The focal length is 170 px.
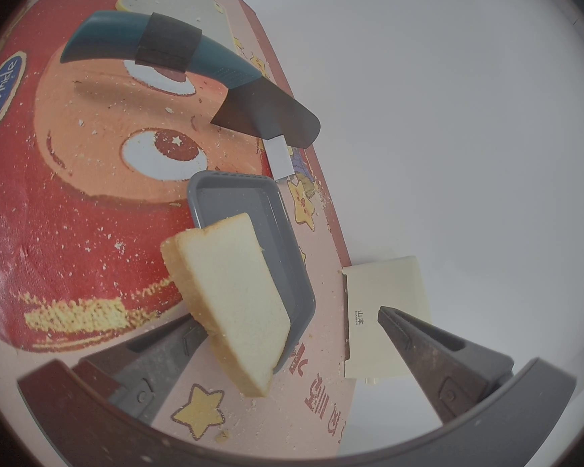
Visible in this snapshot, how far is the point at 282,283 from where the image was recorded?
0.570 feet

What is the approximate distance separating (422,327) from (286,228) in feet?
0.50

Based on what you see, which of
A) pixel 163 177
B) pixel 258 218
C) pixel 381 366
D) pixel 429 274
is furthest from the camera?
pixel 429 274

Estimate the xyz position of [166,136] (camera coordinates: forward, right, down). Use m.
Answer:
(0.096, -0.089, -0.067)

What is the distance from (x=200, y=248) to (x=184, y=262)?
0.01 metres

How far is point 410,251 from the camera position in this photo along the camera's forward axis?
0.39 metres

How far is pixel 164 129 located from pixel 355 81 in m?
0.48

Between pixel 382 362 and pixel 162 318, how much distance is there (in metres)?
0.32

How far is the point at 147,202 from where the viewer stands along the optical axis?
8.2 cm

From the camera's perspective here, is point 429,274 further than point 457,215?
Yes

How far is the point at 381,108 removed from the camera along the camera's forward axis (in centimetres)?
33.5

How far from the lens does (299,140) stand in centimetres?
22.1

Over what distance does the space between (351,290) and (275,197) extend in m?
0.25

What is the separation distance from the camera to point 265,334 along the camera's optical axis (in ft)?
0.34

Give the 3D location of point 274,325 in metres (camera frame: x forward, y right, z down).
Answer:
(0.117, -0.013, 0.066)

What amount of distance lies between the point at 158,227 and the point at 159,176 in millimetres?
33

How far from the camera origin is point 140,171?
0.259 ft

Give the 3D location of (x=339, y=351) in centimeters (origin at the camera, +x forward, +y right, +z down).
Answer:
(26.0, 8.0, 20.3)

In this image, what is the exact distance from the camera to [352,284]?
339mm

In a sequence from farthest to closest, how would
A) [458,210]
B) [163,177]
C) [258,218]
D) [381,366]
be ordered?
[458,210]
[381,366]
[258,218]
[163,177]

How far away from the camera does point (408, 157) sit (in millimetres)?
341

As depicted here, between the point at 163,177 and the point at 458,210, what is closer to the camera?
the point at 163,177
